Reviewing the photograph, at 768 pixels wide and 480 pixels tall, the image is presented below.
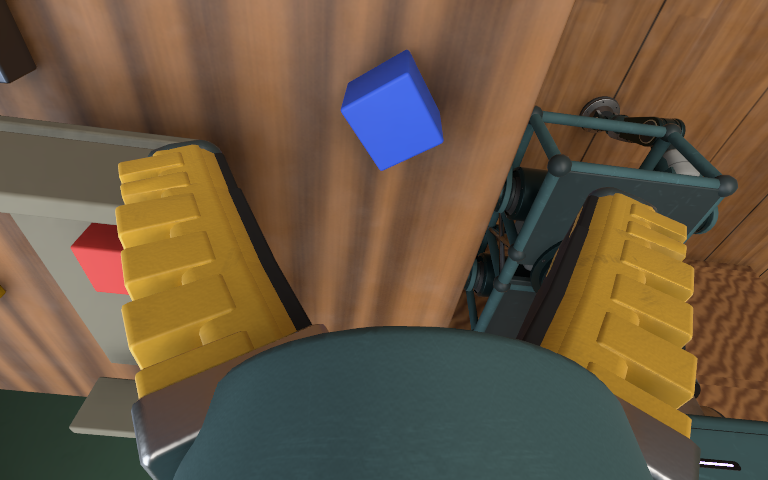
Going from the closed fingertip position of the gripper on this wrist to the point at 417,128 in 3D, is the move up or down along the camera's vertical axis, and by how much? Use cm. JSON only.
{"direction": "up", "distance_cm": 5.4}

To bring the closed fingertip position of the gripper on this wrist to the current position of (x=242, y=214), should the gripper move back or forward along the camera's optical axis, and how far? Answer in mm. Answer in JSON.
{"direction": "back", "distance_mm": 30}

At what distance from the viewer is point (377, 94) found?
8.13 inches

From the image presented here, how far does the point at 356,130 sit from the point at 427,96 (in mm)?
45

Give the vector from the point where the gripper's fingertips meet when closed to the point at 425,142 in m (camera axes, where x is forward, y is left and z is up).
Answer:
(0.106, -0.018, 0.047)

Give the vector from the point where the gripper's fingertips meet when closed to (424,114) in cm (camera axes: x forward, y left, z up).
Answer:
(9.5, -1.6, 6.0)

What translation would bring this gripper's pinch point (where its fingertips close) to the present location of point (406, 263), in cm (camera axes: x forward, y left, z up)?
(22.8, -1.4, -2.8)

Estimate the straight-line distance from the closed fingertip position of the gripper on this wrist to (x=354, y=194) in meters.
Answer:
0.184

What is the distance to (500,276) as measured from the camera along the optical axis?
0.780 m

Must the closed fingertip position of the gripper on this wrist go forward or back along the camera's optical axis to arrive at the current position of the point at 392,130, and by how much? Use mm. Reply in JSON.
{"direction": "forward", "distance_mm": 102}

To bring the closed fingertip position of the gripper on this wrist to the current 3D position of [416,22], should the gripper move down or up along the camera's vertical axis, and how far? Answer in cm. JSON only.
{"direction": "up", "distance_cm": 11.1}

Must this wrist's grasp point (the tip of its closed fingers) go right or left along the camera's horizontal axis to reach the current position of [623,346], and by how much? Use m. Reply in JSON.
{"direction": "right", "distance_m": 0.036}

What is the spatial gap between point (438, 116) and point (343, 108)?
0.196ft

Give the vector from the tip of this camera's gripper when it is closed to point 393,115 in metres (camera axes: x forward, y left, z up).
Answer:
(0.096, 0.001, 0.060)

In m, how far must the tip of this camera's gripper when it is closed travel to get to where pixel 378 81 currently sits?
0.122

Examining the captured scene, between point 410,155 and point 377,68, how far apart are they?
5.3 cm

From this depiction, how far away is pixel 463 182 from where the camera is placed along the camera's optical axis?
0.287m

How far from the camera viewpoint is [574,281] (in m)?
0.083

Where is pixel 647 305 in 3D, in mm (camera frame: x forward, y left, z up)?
(77, -51, -13)

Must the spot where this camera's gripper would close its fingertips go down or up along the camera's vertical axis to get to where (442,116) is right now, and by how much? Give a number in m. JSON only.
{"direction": "up", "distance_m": 0.071}
